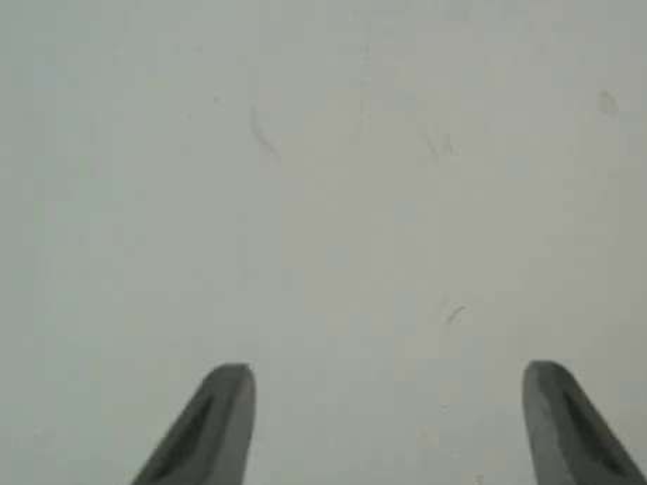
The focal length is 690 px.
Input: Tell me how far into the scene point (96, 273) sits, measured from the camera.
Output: ~425 millimeters
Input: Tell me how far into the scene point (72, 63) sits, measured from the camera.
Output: ~398 millimeters
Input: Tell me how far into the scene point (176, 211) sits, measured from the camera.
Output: ~416 millimeters
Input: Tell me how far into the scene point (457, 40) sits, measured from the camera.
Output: ~392 millimeters
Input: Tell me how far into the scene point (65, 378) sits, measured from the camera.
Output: ~441 millimeters
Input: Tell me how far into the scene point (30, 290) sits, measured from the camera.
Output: ~428 millimeters
